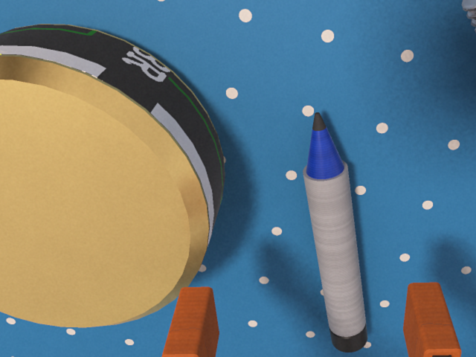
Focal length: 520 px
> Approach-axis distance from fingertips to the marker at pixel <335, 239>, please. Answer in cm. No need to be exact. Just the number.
3
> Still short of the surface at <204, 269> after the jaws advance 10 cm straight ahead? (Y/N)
N
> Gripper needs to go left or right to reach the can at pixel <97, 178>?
left
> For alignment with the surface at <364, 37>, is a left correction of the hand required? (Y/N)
N
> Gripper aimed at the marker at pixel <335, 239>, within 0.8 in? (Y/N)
Y
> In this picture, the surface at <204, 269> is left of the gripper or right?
left
